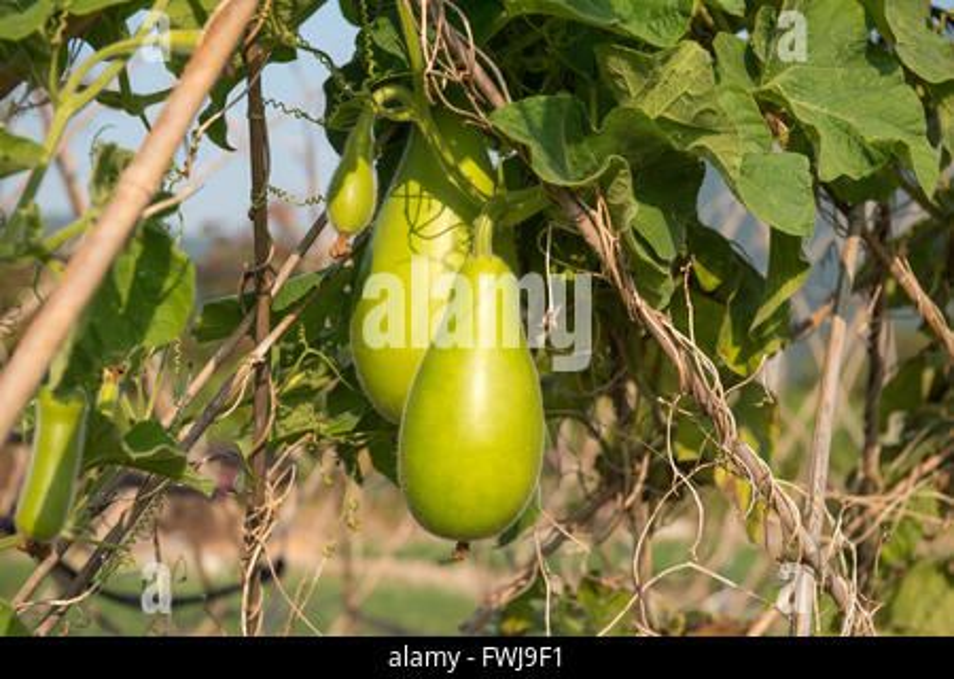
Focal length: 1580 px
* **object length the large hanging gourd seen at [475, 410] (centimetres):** 23
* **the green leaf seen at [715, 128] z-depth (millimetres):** 1165
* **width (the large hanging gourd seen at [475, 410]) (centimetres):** 10
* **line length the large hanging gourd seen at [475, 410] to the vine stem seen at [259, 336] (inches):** 10
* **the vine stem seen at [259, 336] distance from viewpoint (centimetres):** 130
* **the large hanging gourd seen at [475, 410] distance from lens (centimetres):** 114
